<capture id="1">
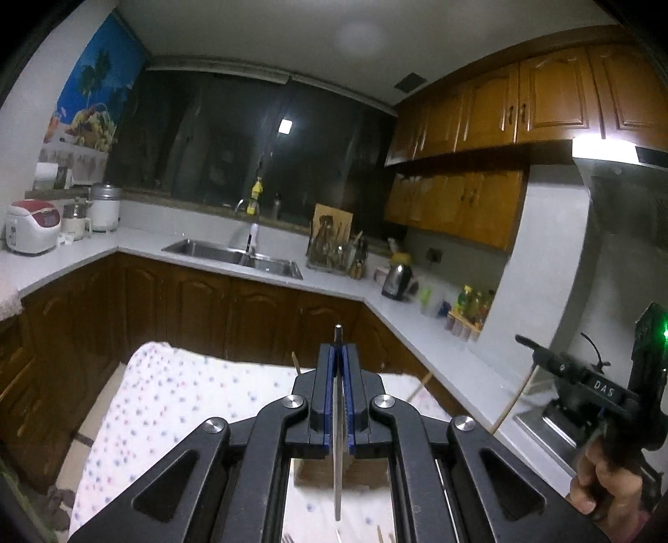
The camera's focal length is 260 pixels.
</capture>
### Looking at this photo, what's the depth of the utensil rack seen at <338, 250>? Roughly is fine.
About 1.7 m from the camera.

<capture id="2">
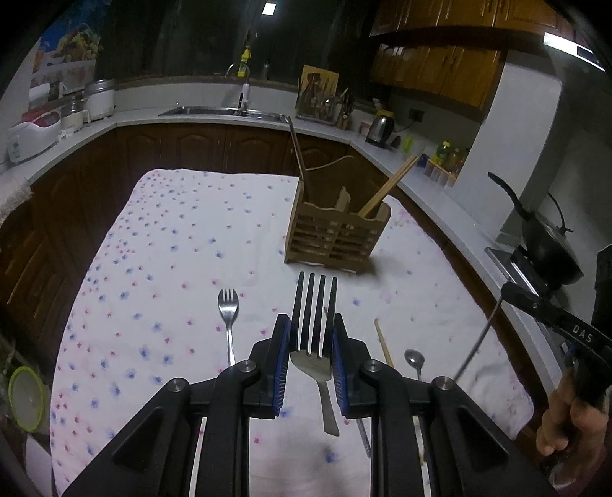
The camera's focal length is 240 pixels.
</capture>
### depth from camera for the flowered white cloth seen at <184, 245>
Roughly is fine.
I'd estimate 0.4 m.

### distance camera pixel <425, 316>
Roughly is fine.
I'd estimate 0.4 m.

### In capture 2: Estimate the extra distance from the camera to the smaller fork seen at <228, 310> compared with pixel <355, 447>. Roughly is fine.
About 0.1 m.

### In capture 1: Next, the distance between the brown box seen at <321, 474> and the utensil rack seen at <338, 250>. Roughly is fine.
It comes to 1.5 m.

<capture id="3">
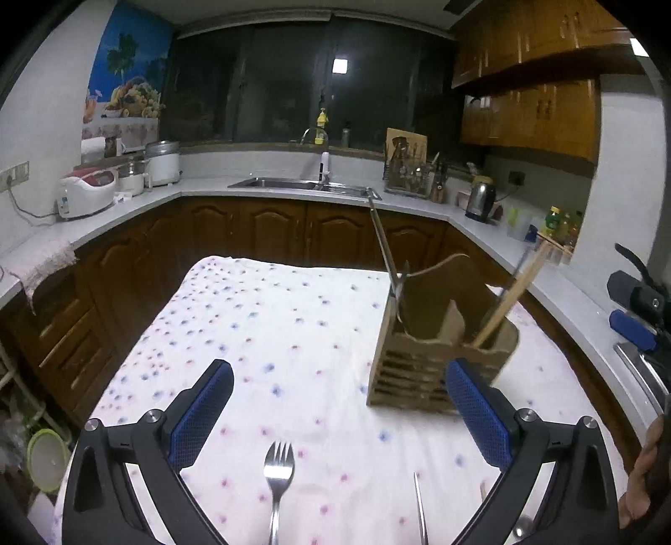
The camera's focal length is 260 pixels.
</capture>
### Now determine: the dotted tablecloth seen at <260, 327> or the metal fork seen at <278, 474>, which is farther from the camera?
The more distant is the dotted tablecloth.

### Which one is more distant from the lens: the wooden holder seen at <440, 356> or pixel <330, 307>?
Pixel <330, 307> is deeper.

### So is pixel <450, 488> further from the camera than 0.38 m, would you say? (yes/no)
No.

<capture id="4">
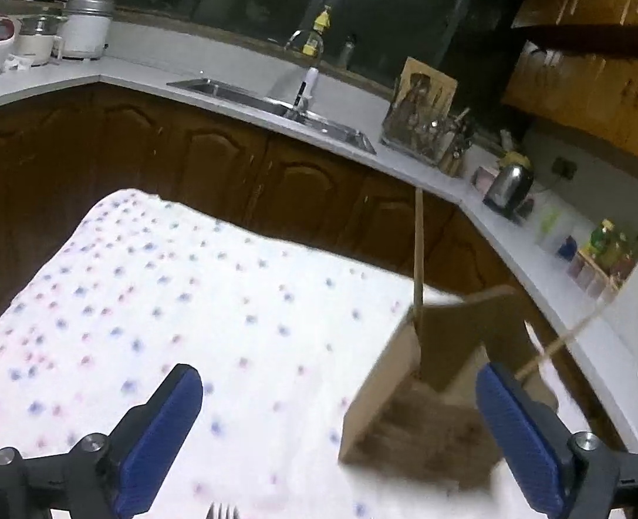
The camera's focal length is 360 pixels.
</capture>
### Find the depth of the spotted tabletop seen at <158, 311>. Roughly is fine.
Depth: 0.3 m.

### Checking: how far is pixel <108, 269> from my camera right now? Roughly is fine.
0.3 m or so.

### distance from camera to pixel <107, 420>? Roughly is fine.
Pixel <107, 420> sits about 0.2 m away.

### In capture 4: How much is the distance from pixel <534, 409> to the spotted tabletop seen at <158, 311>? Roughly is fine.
About 0.3 m apart.

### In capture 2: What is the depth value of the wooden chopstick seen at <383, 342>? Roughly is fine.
It's about 0.3 m away.

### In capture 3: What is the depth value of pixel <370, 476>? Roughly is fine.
Looks like 0.2 m.

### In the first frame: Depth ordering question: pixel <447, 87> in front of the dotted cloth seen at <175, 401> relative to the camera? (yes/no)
No.

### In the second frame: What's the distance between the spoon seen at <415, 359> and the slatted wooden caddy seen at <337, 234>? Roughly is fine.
About 0.2 m apart.

